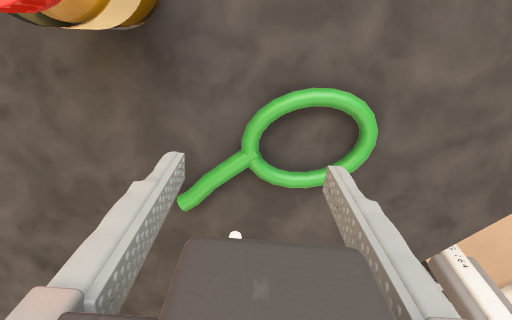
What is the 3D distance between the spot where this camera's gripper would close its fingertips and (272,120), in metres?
0.096

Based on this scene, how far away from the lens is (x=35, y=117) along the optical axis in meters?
0.268

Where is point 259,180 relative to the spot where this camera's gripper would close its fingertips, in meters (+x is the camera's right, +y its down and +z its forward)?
(0.004, 0.014, 0.125)

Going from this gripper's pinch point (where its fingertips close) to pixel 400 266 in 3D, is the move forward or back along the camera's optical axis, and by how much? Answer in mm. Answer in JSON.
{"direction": "back", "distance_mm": 76}

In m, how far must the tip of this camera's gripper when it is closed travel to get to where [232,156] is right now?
0.106

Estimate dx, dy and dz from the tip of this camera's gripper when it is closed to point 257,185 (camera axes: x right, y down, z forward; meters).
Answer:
(0.002, 0.019, 0.128)

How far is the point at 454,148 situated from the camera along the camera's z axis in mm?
280

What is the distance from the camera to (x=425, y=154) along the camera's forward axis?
0.926 ft

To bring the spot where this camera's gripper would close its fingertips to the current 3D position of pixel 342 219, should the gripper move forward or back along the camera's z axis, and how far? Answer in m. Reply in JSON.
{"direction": "back", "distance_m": 0.034}

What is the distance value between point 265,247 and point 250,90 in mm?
224

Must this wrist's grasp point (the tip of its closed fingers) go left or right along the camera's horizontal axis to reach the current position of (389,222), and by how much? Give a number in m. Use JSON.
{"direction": "right", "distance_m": 0.054}

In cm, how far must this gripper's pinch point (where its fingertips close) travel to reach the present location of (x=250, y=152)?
9.6

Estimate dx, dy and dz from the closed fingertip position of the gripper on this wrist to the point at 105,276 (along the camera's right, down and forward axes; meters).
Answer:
(-0.041, 0.025, -0.089)

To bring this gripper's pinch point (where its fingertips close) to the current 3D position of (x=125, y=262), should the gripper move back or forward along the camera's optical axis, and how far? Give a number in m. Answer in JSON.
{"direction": "back", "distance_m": 0.079}

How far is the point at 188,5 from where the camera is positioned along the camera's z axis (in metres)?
0.232

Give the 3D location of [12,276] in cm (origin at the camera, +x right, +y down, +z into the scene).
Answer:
(-29.0, 13.9, 34.5)

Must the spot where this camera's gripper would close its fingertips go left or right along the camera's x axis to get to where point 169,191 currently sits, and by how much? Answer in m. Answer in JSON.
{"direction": "left", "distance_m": 0.039}

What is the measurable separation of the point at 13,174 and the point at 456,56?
42.9cm

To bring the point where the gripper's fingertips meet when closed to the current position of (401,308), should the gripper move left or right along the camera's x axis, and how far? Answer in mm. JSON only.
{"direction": "right", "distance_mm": 41}

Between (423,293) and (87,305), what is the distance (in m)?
0.091
